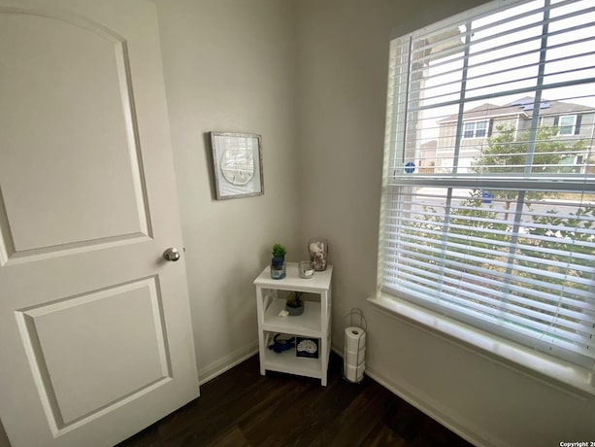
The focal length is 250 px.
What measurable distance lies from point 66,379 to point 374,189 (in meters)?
1.68

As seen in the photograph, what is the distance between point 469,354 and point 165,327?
4.83ft

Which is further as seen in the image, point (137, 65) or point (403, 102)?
point (403, 102)

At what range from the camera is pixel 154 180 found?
3.71ft

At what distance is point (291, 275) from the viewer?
1.57 metres

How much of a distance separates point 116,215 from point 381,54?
4.81 feet

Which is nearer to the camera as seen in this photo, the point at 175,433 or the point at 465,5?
the point at 465,5

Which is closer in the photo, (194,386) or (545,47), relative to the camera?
(545,47)

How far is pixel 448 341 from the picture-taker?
1212 millimetres

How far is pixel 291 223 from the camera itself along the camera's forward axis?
1.87 meters

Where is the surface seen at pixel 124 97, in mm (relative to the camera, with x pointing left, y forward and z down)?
(720, 1022, -523)

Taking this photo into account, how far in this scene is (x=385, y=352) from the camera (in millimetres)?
1506

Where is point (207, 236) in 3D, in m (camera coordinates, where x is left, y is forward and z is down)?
(0.54, 1.47, 0.08)

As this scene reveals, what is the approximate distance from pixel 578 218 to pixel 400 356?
1035 millimetres

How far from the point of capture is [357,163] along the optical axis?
145 centimetres

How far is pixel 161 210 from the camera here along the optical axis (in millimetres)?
1168

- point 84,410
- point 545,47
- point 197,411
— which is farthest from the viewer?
point 197,411

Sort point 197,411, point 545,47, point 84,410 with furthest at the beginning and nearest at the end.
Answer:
point 197,411 → point 84,410 → point 545,47

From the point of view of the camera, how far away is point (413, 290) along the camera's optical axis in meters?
1.40

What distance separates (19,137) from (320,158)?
4.54 feet

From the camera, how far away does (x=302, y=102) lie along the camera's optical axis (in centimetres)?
171

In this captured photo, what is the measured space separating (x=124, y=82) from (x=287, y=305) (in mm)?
1459

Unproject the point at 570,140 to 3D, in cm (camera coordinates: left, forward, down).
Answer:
(-96, 89, -29)
